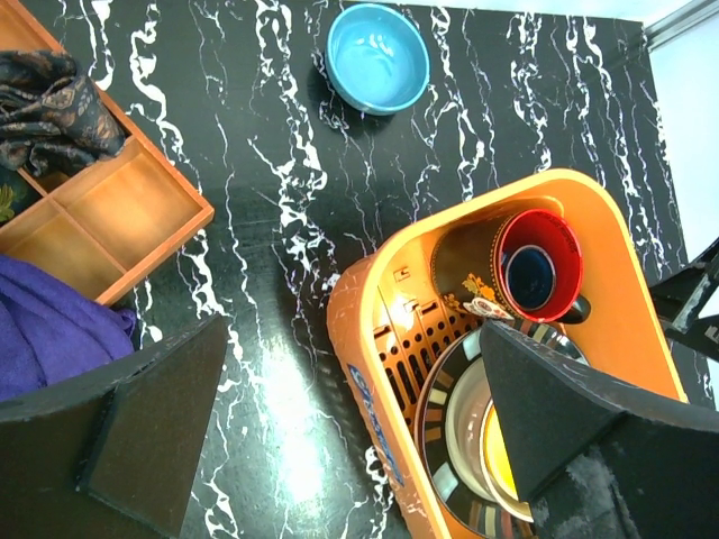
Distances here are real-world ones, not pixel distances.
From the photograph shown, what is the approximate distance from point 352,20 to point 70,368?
16.84 inches

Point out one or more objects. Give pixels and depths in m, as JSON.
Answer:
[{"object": "patterned plate", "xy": [430, 422], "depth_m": 0.423}]

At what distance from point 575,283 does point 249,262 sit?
32.0 cm

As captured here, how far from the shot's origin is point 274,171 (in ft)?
1.50

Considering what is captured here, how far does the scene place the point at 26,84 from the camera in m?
0.34

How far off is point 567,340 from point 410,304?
0.18 m

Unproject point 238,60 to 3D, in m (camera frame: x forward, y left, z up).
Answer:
(0.451, 0.127, 0.222)

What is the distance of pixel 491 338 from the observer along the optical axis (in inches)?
5.50

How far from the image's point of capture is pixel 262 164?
0.45 meters

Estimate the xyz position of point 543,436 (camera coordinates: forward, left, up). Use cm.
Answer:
(10.1, -4.2, -3.8)

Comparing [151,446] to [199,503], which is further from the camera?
[199,503]

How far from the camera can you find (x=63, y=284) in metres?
0.33

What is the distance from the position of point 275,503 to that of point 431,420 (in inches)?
6.96

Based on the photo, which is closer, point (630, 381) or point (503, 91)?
point (630, 381)

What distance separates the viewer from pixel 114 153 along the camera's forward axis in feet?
1.16

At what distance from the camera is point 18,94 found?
328 millimetres

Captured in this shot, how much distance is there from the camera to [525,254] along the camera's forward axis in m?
0.43

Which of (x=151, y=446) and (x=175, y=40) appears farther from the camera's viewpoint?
(x=175, y=40)
